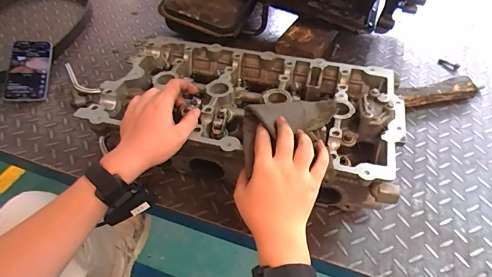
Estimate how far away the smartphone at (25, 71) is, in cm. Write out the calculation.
Edge pixels: (27, 40), (27, 101)
Real span across the view ≈ 12.9 cm
Span in pixels = 101 - 40 = 61 px
Focal length ≈ 350 px
Distance = focal length × real span / span in pixels = 350 × 12.9 / 61 = 74.0 cm
